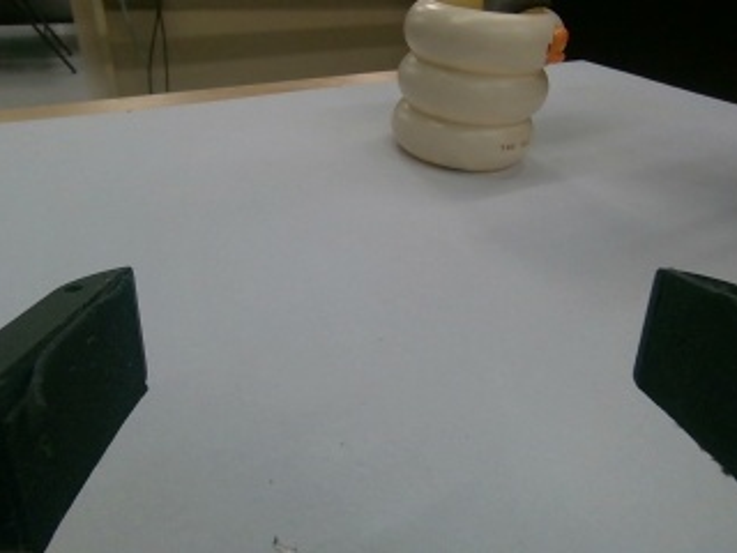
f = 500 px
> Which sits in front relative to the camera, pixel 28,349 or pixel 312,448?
pixel 28,349
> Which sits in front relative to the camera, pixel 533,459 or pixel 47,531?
pixel 47,531
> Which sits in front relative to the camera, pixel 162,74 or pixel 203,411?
pixel 203,411
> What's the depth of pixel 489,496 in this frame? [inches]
6.1
